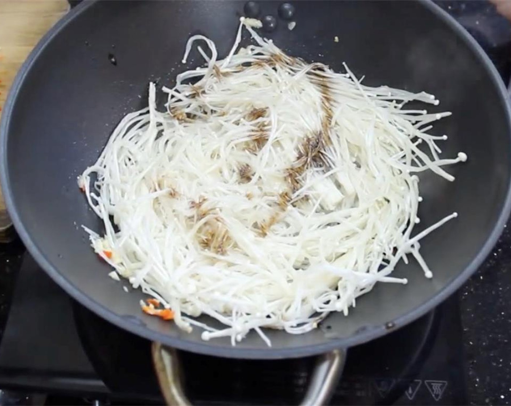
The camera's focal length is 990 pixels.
the bundle of enoki mushrooms width estimate - 8 in
